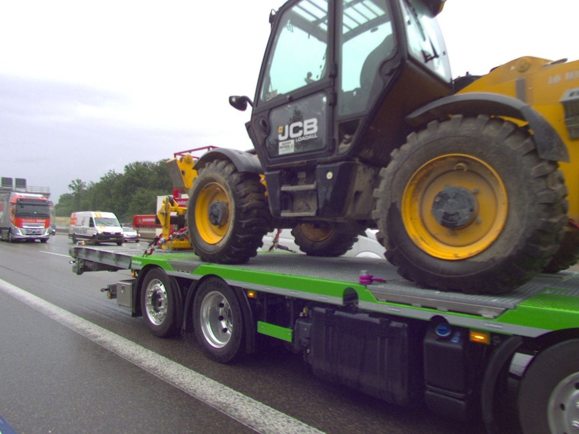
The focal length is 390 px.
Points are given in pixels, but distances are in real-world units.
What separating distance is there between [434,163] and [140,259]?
4.04 meters

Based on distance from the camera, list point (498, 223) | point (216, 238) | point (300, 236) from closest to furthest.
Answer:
point (498, 223) → point (216, 238) → point (300, 236)

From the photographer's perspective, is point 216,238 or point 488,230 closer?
point 488,230

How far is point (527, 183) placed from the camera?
2.35m

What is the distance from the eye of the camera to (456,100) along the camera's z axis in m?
2.79

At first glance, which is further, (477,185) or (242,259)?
(242,259)

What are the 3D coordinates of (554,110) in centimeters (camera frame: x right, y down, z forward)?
(188, -74, 273)

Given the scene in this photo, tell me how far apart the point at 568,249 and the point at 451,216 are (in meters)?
0.72

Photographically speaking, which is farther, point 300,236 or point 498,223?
point 300,236

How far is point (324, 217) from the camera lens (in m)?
3.65

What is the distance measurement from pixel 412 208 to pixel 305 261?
1884mm

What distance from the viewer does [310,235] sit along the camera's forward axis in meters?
6.07

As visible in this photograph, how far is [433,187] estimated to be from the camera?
2.71 metres

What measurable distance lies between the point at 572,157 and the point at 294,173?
215 cm

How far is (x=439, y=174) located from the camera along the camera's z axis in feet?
9.09

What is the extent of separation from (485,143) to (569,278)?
1332mm

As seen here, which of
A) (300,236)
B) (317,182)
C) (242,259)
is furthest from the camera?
(300,236)

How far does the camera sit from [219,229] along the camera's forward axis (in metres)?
4.36

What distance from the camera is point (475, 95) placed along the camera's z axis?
264 centimetres

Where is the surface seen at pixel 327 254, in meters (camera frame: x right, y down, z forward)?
(0.59, 0.56, 5.88)

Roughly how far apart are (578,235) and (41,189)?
80958 millimetres

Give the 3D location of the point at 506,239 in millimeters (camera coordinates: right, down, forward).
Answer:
(1332, 134, 2361)

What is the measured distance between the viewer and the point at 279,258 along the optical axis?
198 inches
